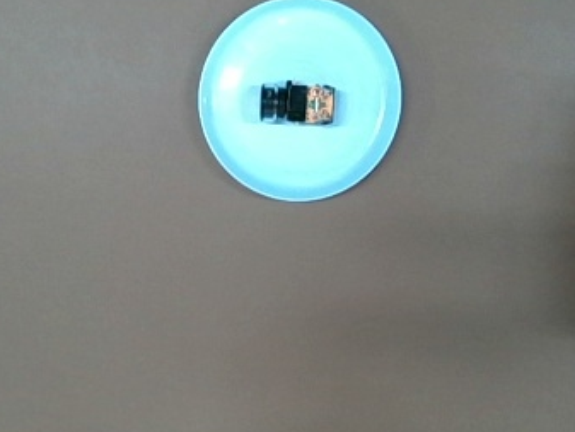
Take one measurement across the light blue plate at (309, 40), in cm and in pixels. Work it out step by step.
True span ≈ 18.5 cm
Edge pixels: (198, 99), (400, 99)
Span in pixels = 400 − 198 = 202 px
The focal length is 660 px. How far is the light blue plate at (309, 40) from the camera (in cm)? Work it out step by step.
Depth = focal length × true span / span in pixels = 660 × 18.5 / 202 = 60.4 cm
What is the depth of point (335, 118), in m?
0.616
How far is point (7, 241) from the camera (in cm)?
65.8
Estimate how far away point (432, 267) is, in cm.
64.3
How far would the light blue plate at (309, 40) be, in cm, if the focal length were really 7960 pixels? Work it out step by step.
Depth = focal length × true span / span in pixels = 7960 × 18.5 / 202 = 729.0 cm
